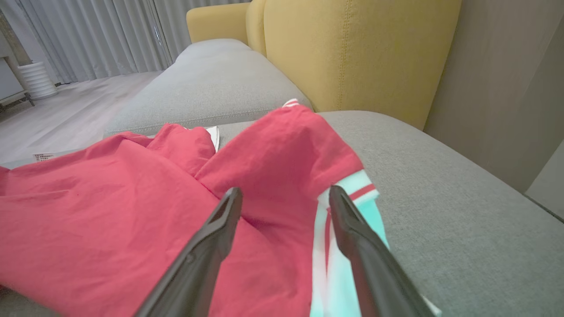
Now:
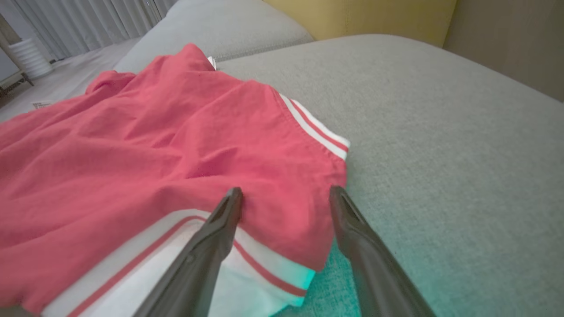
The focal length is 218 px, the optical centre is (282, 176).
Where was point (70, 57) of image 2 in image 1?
[76, 82]
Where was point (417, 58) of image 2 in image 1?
[402, 148]
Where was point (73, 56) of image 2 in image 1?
[80, 81]
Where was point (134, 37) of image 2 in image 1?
[142, 71]
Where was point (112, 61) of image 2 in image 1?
[117, 92]
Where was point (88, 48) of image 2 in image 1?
[95, 76]
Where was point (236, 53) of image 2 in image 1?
[238, 112]
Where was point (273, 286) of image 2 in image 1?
out of view
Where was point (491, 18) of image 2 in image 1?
[469, 101]
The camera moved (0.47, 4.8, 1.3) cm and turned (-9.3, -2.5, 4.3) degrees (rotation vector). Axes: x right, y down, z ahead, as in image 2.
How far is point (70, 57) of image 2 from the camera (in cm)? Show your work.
Same point in image 1: (76, 82)
Lens distortion: too large to triangulate
Estimated depth: about 271.3 cm
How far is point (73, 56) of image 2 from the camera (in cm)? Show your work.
Same point in image 1: (80, 81)
Lens distortion: too large to triangulate
Estimated depth: about 277.7 cm
